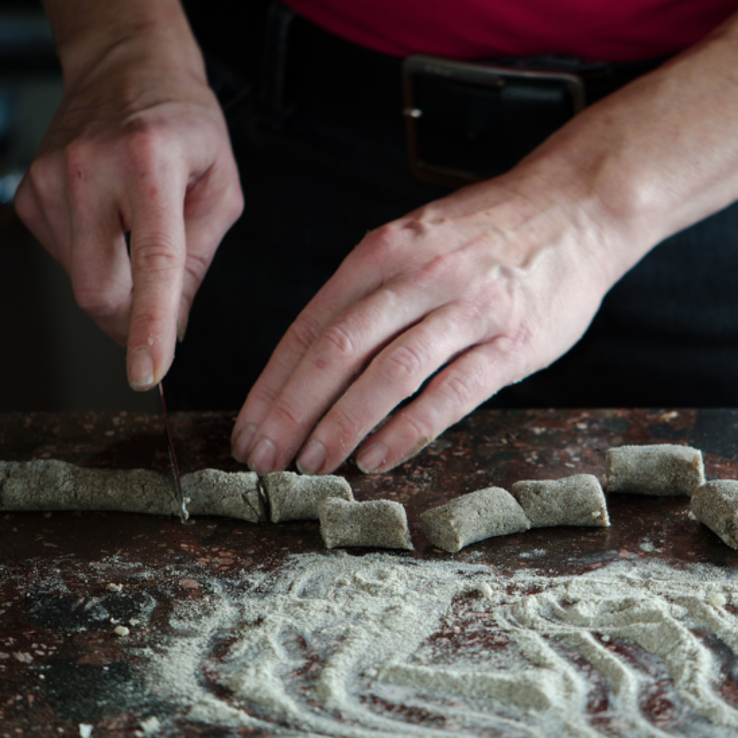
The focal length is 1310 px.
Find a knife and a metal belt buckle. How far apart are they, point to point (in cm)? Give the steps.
Knife: pixel (173, 458), depth ≈ 48.3 cm
Metal belt buckle: pixel (477, 107), depth ≈ 59.2 cm
Difference in the image plane ≈ 19.3 cm
Depth difference = 59.2 - 48.3 = 10.9 cm
Straight-line distance = √(difference in the image plane² + depth difference²) = √(19.3² + 10.9²) = 22.2 cm
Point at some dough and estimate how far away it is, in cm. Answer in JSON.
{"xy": [474, 519], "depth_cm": 45.0}
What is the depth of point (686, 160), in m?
0.520
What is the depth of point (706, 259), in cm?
61.8
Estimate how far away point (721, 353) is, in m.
0.630
